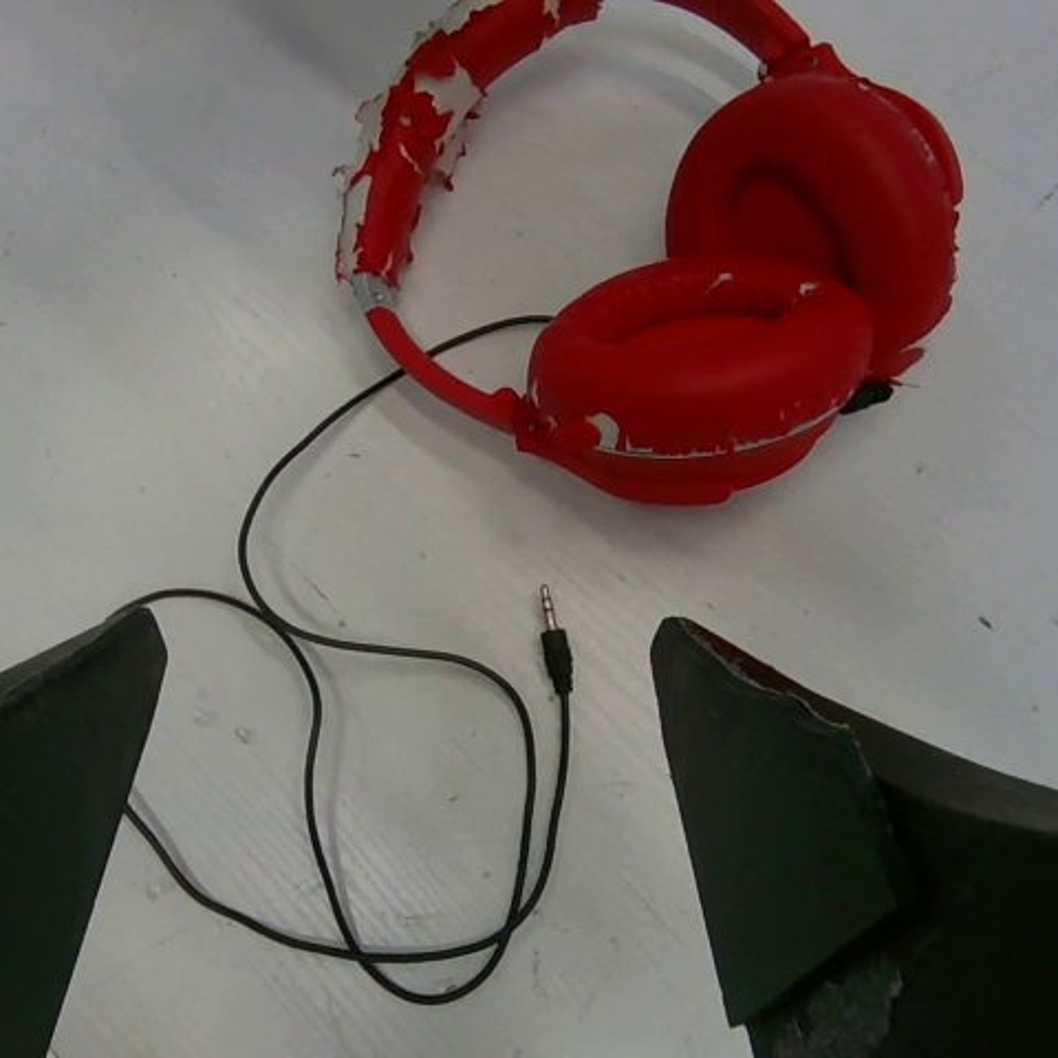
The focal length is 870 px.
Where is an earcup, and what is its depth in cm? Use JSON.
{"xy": [825, 170], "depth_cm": 23.1}
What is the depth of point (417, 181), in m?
0.299
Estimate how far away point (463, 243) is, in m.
0.319
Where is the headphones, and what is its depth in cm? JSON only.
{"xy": [697, 373], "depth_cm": 21.7}
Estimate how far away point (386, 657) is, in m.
0.283
